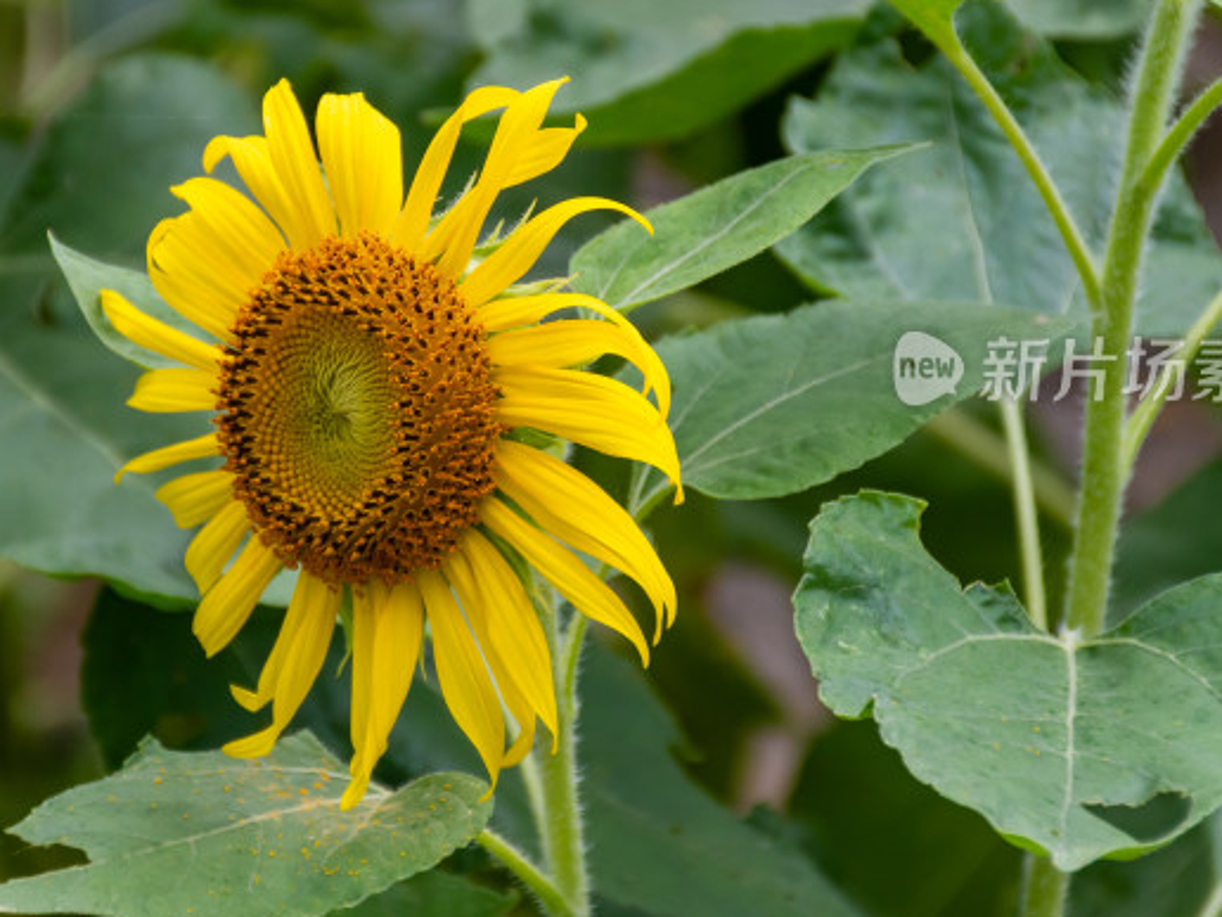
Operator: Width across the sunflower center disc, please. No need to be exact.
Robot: about 7 cm
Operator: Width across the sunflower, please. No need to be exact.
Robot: about 14 cm
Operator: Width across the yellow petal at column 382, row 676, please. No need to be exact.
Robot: about 1 cm
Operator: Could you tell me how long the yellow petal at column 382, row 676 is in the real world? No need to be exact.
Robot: about 4 cm
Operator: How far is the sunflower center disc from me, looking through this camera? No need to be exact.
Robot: about 58 cm
